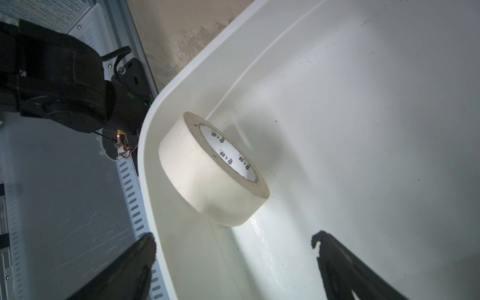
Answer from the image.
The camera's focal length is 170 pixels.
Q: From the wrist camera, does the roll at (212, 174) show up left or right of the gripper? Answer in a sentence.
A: From the hand's current position, the roll at (212, 174) is to the left.
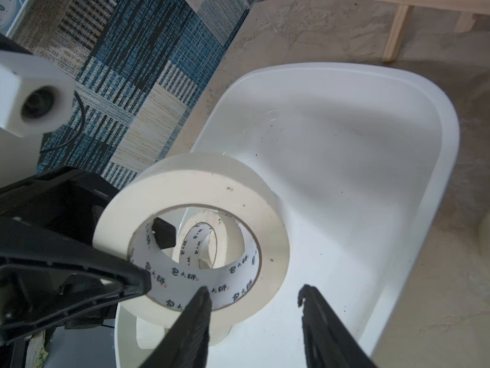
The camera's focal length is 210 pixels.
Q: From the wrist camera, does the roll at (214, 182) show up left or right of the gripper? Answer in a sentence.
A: From the hand's current position, the roll at (214, 182) is to the left.
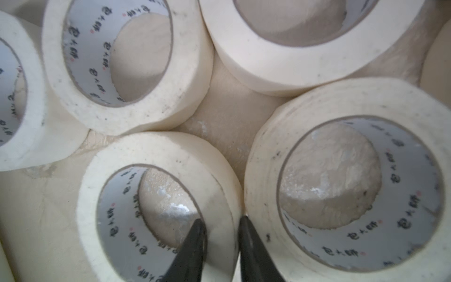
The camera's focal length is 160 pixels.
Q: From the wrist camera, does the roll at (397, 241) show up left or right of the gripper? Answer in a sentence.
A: From the hand's current position, the roll at (397, 241) is to the right.
